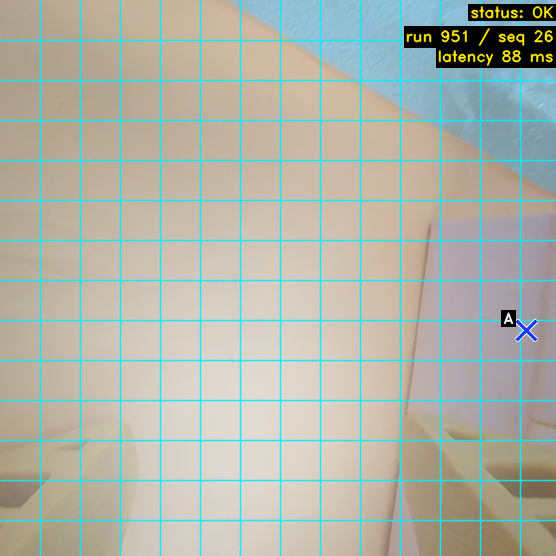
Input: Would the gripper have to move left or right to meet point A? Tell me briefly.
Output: Hmm, right.
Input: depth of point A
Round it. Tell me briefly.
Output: The camera is 11 centimeters from point A.
